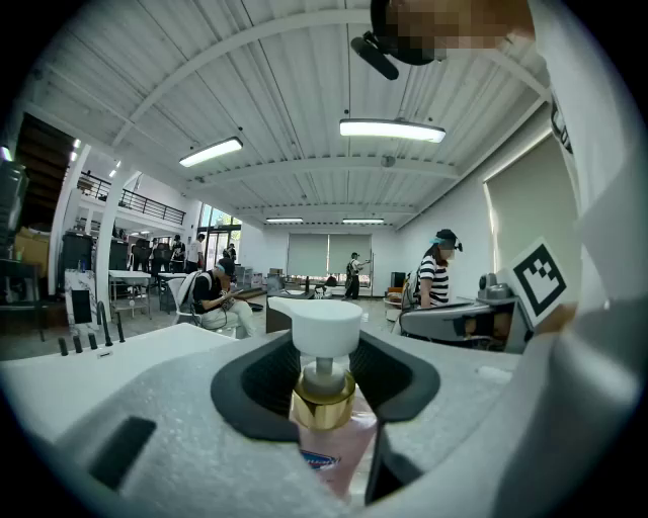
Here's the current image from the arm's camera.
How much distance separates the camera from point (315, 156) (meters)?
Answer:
2.25 m
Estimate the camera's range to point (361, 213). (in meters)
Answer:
4.73 m
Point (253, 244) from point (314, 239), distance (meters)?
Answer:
2.32 m
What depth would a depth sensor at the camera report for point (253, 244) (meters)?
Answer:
5.42 m
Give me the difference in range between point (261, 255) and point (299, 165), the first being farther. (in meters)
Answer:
3.06 m
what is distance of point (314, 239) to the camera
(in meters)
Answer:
5.27 m
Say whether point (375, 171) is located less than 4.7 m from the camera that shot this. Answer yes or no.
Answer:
yes
